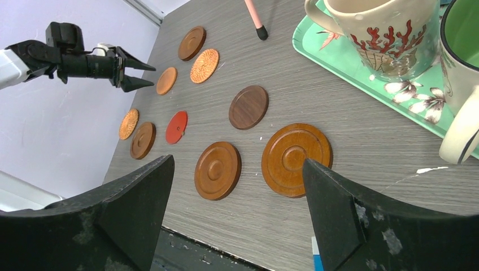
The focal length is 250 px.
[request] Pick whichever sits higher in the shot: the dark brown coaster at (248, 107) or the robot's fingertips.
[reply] The dark brown coaster at (248, 107) is higher in the shot.
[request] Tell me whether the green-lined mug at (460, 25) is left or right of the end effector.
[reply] Looks like right.
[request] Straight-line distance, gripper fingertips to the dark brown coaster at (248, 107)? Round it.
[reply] About 12 inches from the dark brown coaster at (248, 107).
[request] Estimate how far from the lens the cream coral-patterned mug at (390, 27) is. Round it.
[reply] 9 inches, roughly.
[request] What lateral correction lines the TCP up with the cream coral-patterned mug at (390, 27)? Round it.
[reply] Something like 5 inches to the right.
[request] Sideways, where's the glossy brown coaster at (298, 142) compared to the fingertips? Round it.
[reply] It comes to 3 inches to the right.
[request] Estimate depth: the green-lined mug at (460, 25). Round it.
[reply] It's 8 inches away.
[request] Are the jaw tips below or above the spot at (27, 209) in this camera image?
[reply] The jaw tips appear above the spot at (27, 209) in the camera image.
